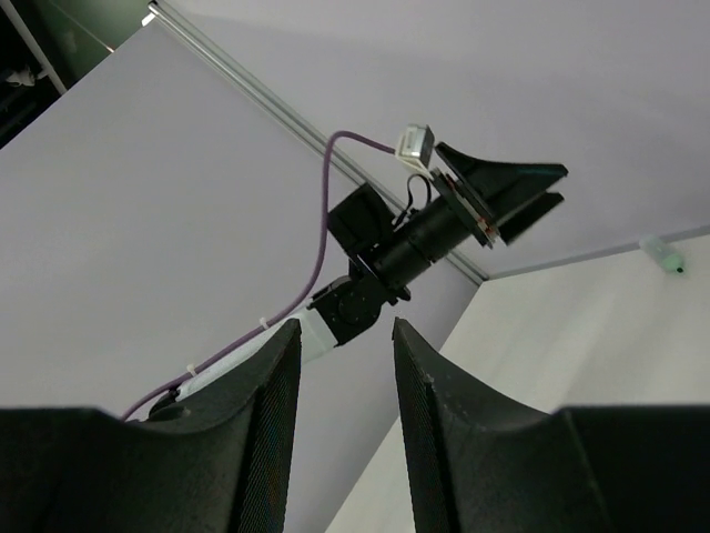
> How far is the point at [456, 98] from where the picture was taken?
Close to 63.4 cm.
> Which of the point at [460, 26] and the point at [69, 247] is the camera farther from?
That would be the point at [69, 247].
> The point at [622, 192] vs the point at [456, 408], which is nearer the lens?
The point at [456, 408], by the look of it.
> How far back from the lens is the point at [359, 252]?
It's roughly 47.1 cm from the lens.
